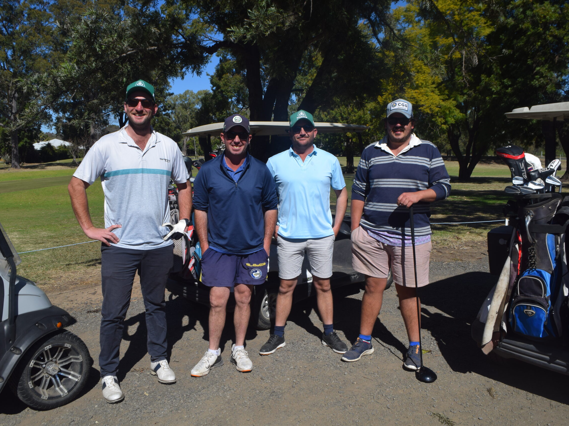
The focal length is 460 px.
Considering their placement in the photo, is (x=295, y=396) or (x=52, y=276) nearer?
(x=295, y=396)

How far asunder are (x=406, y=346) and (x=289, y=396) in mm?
1342

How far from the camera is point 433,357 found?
3.86m

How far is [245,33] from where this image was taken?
24.0 ft

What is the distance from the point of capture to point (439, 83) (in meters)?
25.5

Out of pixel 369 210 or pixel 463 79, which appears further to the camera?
pixel 463 79

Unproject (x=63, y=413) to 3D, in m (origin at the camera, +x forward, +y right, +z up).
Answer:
(3.02, -1.47, -1.34)

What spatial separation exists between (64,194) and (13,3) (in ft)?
105

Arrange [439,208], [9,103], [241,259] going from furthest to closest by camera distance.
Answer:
[9,103], [439,208], [241,259]

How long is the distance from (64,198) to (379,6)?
1590 centimetres

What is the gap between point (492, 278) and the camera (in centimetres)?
615

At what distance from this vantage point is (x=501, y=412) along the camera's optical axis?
3058 millimetres

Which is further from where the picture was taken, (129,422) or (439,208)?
(439,208)

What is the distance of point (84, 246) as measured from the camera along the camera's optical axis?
8.70m

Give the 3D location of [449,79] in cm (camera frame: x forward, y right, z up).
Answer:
(2477, 885, 715)

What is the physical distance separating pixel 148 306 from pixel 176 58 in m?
6.85

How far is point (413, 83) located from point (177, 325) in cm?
941

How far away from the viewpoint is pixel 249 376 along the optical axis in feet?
11.7

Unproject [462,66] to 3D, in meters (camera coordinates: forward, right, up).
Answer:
(8.77, 3.37, 2.78)

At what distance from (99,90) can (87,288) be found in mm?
4011

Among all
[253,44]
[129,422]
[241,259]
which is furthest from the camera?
[253,44]

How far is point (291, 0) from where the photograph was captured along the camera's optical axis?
24.8 feet

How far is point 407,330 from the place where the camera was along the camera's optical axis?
3691mm
